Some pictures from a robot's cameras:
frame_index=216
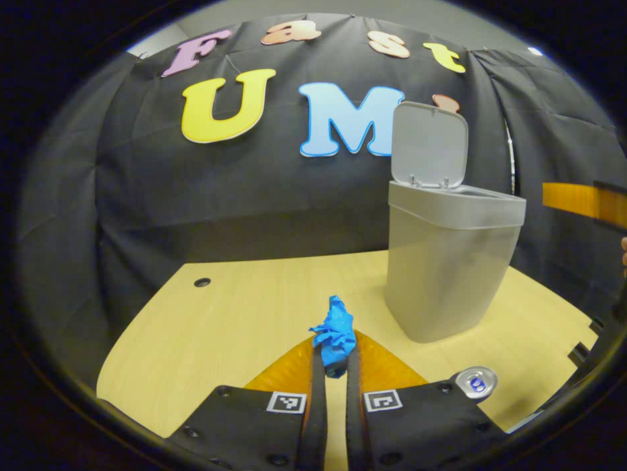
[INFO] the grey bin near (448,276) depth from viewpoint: 25.5 cm.
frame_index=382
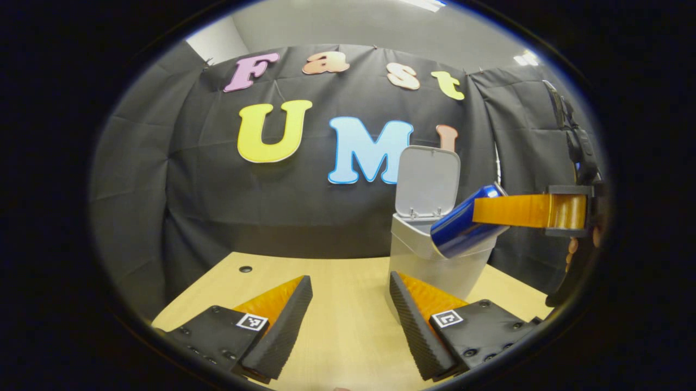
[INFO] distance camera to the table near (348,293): 49.9 cm.
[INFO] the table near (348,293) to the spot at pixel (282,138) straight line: 71.6 cm.
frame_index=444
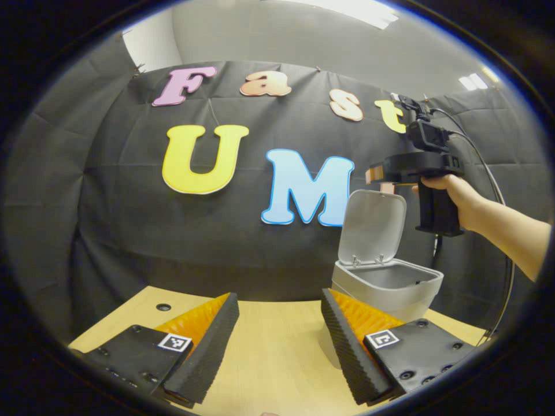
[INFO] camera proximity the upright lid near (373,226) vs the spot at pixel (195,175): The upright lid near (373,226).
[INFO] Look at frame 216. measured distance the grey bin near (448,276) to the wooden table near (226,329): 45.1 cm.
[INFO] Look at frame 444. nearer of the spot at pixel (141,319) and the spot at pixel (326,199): The spot at pixel (141,319).
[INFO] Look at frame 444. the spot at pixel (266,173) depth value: 71.6 cm.
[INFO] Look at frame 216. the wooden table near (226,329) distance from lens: 40.1 cm.
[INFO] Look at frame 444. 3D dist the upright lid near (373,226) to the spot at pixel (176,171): 69.7 cm.
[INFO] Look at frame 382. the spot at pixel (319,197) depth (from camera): 72.5 cm.
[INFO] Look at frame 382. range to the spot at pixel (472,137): 83.8 cm.
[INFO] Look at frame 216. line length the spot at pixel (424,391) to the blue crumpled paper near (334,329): 7.5 cm.
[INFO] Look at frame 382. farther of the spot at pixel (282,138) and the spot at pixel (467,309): The spot at pixel (282,138).
